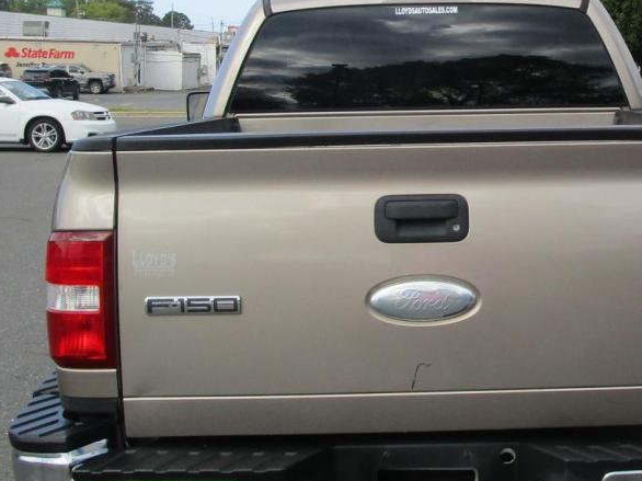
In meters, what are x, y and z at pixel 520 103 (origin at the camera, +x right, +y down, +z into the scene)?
(0.85, -0.58, 4.54)

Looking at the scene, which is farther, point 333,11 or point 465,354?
point 333,11

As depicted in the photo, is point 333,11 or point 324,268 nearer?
point 324,268

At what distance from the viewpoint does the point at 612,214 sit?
8.42 feet

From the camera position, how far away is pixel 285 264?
2.65 meters

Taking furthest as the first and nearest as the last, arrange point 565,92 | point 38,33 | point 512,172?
point 38,33, point 565,92, point 512,172

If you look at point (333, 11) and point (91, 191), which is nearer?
point (91, 191)

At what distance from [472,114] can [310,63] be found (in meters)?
0.76

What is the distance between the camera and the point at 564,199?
2.57 m

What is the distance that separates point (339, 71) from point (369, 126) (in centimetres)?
47

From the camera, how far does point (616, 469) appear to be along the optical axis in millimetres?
2571

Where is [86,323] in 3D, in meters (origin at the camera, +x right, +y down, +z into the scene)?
(-0.56, 0.20, 2.76)

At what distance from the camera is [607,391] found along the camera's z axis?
2.65 meters

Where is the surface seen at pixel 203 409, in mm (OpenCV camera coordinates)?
(-279, 407, 2760)

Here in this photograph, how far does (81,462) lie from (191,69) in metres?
76.0

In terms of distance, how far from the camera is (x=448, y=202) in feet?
8.52

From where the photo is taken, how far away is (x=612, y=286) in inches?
102

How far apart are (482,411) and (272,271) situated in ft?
2.04

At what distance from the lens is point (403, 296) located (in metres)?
2.64

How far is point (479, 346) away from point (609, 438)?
43 centimetres

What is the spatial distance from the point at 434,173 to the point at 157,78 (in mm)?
74684

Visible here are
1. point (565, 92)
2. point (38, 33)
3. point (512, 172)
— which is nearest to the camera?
point (512, 172)

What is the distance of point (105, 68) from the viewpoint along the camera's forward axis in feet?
240
